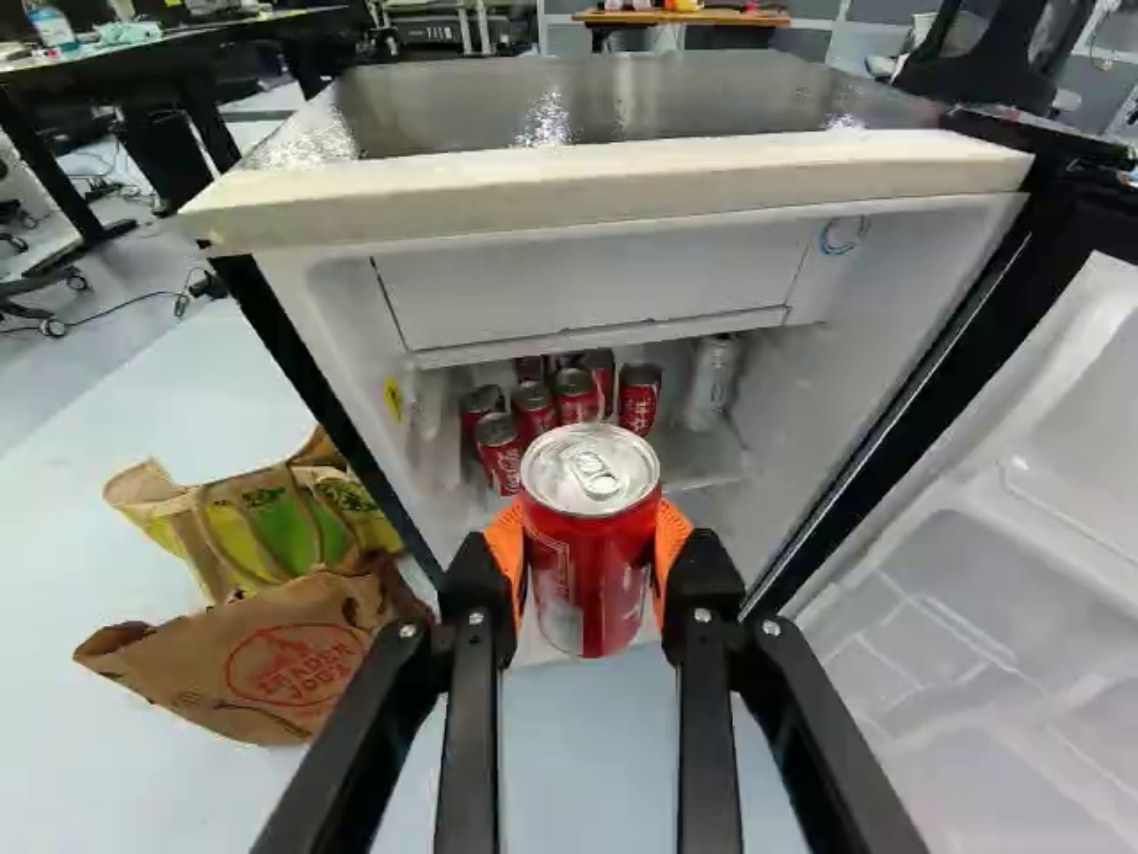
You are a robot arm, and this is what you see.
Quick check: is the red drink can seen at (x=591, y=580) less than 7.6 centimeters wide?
Yes.
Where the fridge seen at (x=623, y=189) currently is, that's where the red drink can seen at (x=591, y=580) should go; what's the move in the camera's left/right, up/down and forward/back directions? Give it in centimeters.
right by 1.6, up by 17.6, forward by 3.2
